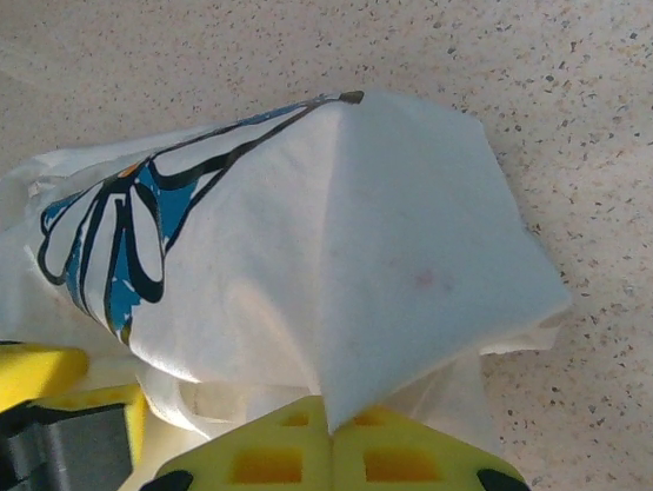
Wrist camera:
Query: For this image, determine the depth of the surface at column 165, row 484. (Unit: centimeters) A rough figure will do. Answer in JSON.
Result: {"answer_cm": 6}
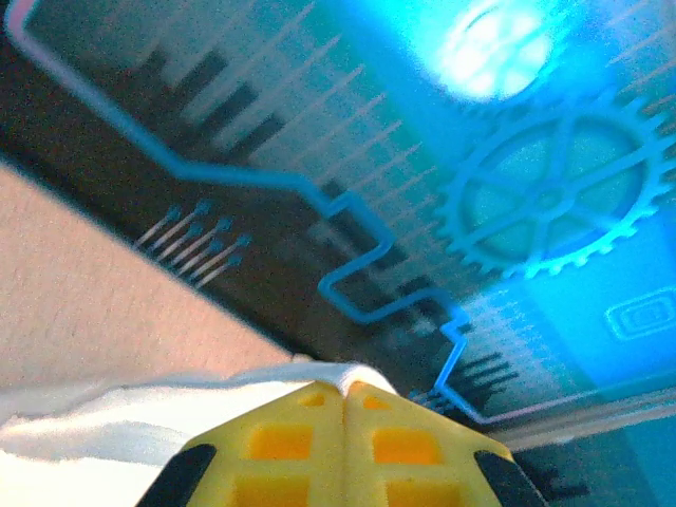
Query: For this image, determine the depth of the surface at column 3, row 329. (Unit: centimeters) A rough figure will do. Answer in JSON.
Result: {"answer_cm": 41}
